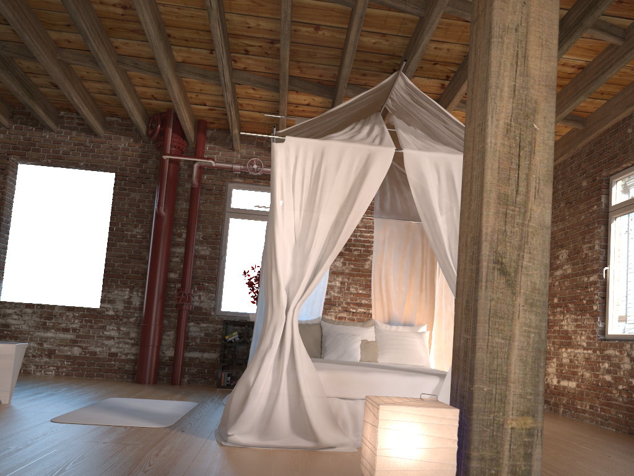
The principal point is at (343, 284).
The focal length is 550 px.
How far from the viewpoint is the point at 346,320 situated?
287 inches

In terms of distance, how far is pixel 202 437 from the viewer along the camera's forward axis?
12.0 feet

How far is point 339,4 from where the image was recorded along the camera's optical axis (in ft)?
14.5

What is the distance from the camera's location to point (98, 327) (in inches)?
271

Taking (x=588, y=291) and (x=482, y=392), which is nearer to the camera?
(x=482, y=392)

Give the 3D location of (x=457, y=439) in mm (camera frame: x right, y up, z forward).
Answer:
(432, -583, 2062)

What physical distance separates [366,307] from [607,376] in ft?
9.96

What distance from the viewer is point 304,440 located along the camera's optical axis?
3523 millimetres

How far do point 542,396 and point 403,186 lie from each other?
3.86 metres

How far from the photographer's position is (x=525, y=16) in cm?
223

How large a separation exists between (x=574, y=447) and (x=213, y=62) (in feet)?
16.3

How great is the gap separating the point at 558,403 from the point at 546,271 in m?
4.93

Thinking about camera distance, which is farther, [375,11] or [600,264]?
[600,264]

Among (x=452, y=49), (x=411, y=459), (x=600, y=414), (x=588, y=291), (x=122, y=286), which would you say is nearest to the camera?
(x=411, y=459)

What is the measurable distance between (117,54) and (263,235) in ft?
8.95

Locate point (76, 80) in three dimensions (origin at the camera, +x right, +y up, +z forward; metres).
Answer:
(-2.99, 2.28, 6.08)

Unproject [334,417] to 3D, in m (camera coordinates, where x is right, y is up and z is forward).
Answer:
(-0.06, -0.88, 3.64)

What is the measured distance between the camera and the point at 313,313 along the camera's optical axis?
5.97 metres

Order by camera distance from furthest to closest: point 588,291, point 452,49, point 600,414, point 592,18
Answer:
point 588,291, point 600,414, point 452,49, point 592,18

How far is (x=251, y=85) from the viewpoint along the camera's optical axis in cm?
586

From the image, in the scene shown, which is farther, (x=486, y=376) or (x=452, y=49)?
(x=452, y=49)

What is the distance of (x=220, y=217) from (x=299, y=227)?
12.0 feet

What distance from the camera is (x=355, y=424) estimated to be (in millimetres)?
3763
